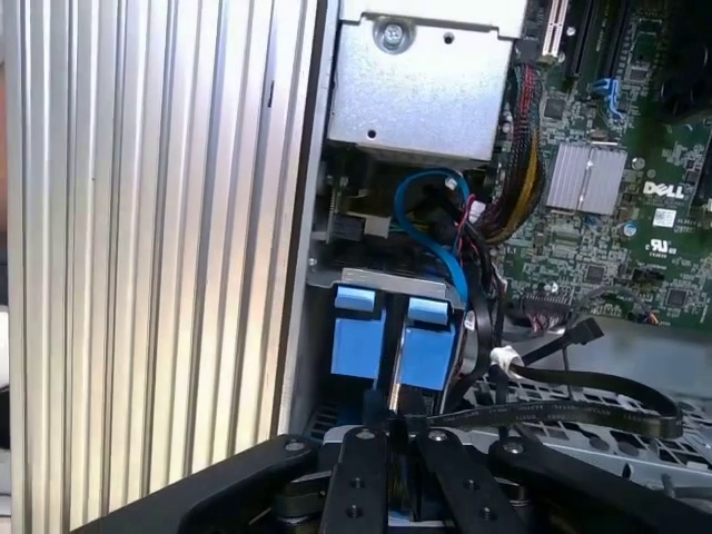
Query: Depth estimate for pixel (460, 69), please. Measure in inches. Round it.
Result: Roughly 6 inches
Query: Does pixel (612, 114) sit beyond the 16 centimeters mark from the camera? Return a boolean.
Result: True
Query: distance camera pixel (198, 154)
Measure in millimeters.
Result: Roughly 342 millimeters
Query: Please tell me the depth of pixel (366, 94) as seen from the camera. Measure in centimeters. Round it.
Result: Roughly 16 centimeters
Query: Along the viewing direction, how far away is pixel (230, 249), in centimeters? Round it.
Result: Roughly 35 centimeters
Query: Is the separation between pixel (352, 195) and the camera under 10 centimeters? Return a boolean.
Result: False
